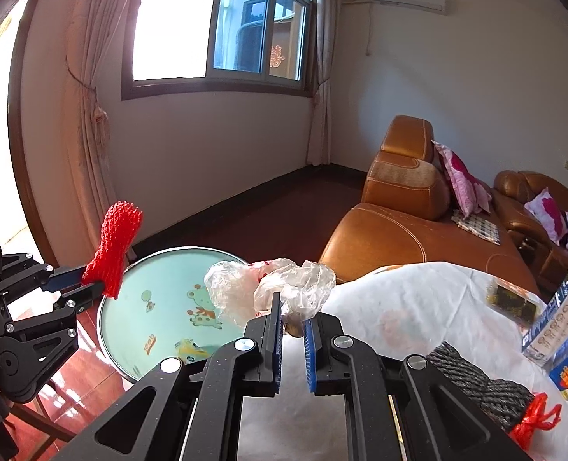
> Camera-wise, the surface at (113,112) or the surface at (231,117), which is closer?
The surface at (113,112).
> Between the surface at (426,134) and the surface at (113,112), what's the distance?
About 1.65 metres.
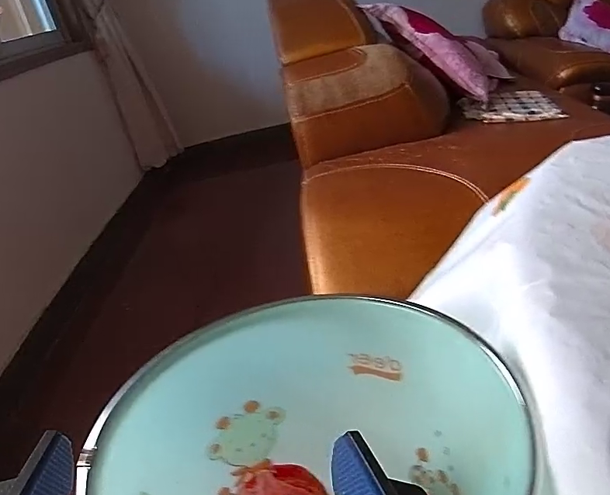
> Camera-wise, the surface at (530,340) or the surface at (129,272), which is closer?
The surface at (530,340).
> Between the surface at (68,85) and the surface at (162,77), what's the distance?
About 0.74 metres.
